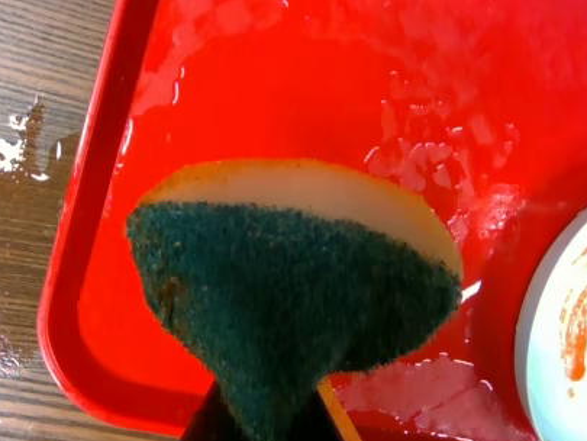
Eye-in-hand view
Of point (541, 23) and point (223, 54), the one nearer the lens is point (223, 54).
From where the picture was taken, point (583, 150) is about 25.4 cm away.
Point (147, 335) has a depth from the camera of 21.1 cm.
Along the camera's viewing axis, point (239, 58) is 20.6 cm out.
